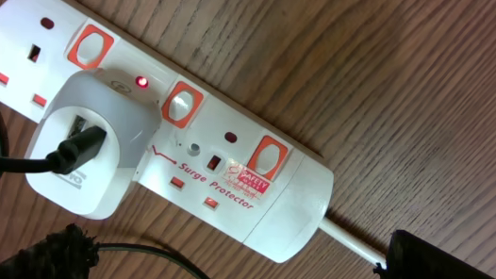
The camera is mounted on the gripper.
What's the distance between the gripper's fingertips and the small red light at x=141, y=80? Round it.
=> Measured from the fingertips, the small red light at x=141, y=80 is 0.10 metres away.
What's the distance between the gripper's fingertips and the white socket strip at x=223, y=165? Round it.
=> Measured from the fingertips, the white socket strip at x=223, y=165 is 0.07 metres away.
What's the distance between the gripper's fingertips and the white adapter at x=89, y=190? Round it.
=> Measured from the fingertips, the white adapter at x=89, y=190 is 0.08 metres away.
